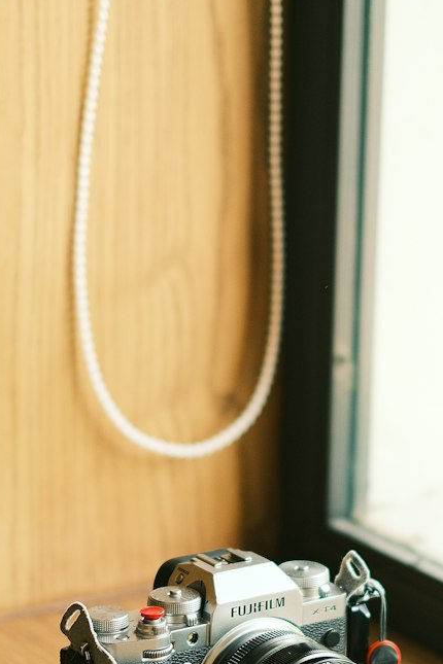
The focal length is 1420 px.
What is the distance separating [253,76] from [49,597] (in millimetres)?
489

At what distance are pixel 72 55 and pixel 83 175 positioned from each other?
0.10 m

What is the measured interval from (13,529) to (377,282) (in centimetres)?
38

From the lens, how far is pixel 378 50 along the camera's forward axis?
4.03 feet

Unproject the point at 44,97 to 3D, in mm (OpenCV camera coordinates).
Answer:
(-140, -187, 1150)

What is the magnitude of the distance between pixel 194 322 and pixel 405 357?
199 millimetres

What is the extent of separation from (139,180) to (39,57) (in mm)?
135

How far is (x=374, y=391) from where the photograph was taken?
4.22ft

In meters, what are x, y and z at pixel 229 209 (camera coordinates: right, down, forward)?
(0.01, -0.11, 1.27)

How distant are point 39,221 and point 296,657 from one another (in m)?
0.46

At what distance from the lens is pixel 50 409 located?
120 cm

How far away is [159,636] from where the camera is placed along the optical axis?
871 millimetres

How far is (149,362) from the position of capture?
1242 millimetres

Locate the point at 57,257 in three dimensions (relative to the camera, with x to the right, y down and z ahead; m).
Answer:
(-0.13, -0.06, 1.18)

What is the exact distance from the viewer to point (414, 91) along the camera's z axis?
1.25 m

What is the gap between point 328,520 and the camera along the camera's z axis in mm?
1283

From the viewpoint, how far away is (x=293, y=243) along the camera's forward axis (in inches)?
50.4

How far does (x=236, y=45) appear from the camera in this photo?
1242mm
